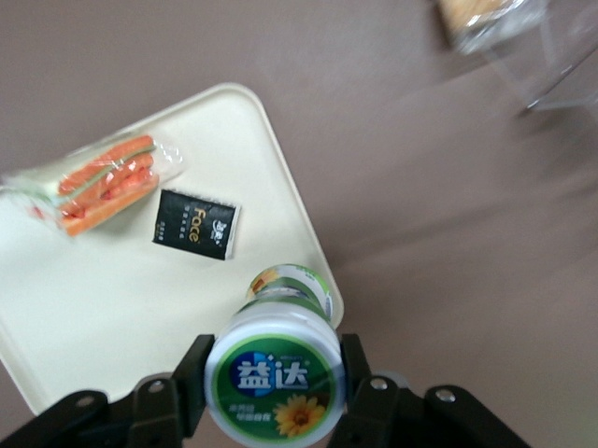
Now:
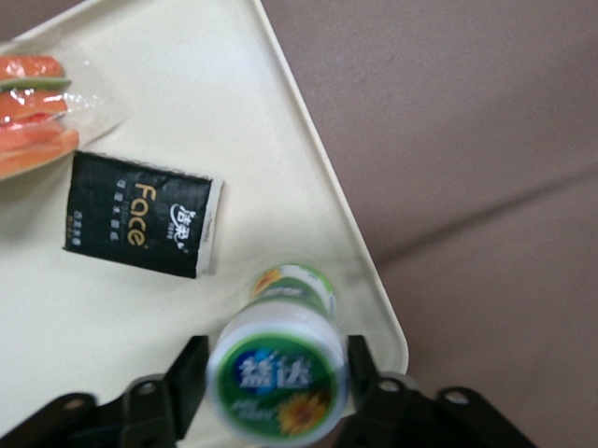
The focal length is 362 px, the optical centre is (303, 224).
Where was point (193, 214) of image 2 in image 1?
[225, 225]
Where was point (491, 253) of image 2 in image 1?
[394, 253]
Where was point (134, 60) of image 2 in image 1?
[193, 136]
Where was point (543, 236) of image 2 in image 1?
[423, 244]
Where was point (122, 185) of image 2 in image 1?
[187, 209]
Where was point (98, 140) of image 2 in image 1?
[170, 180]
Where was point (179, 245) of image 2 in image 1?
[217, 242]
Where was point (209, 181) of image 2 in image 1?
[234, 208]
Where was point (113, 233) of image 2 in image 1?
[181, 234]
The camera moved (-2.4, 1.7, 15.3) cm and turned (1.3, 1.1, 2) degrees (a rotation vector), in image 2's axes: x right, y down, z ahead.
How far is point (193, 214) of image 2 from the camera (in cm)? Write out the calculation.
In image 1: (225, 225)
Lens distortion: small
Corrected for the turn = (225, 225) rotated by (-1.3, -1.1, -2) degrees = (218, 236)
Disparity in x = 218 - 193 = 25 px
Pixels from centre = 218 - 303 = -85 px
Depth = (focal length · move right - pixels from centre · move ahead) / disparity = (362 · (-2.4) - (-85) · 15.3) / 25 = (-868.8 - (-1300.5)) / 25 = 431.7 / 25 = 17.3 cm
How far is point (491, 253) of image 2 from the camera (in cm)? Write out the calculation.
In image 1: (394, 253)
Lens distortion: small
Corrected for the turn = (394, 253) rotated by (-1.3, -1.1, -2) degrees = (388, 258)
Disparity in x = 388 - 491 = -103 px
Pixels from centre = 388 - 303 = 85 px
Depth = (focal length · move right - pixels from centre · move ahead) / disparity = (362 · (-2.4) - 85 · 15.3) / (-103) = (-868.8 - 1300.5) / (-103) = -2169.3 / (-103) = 21.1 cm
